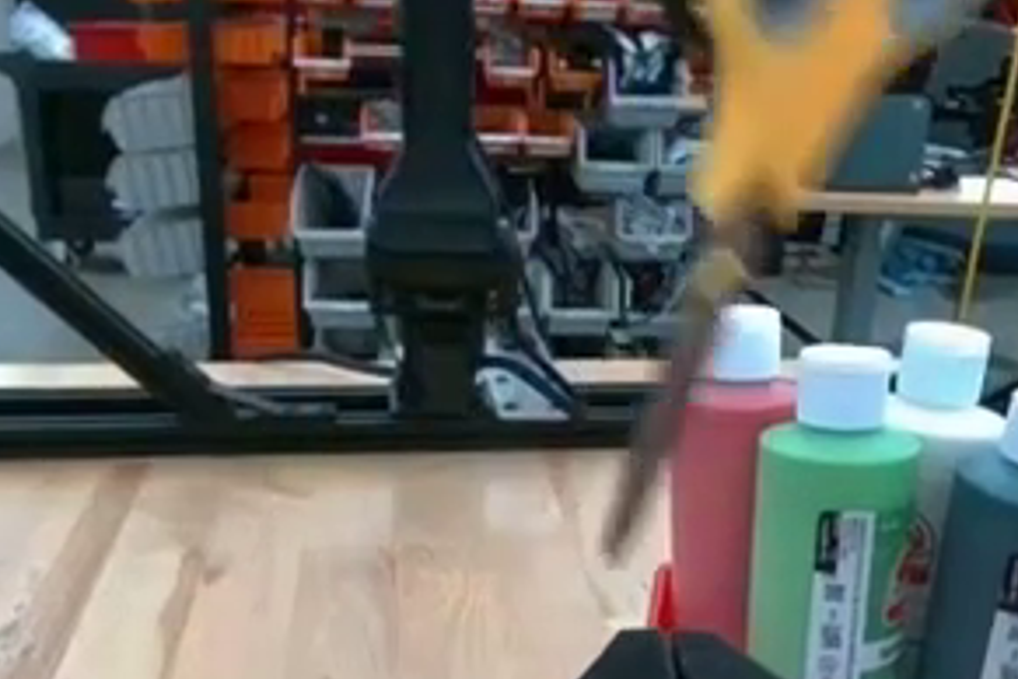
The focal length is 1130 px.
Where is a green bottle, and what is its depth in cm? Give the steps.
Position in the image: (837, 470)
Edge pixels: (753, 535), (907, 546)
Span in the image = sqrt((907 - 753)^2 + (546 - 535)^2) = 154 px
Physical span: about 4.7 cm
Distance from the camera = focal length * physical span / span in the image = 1130 * 4.7 / 154 = 34.5 cm
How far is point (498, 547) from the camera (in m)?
0.59
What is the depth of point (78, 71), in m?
3.32
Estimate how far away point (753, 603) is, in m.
0.36
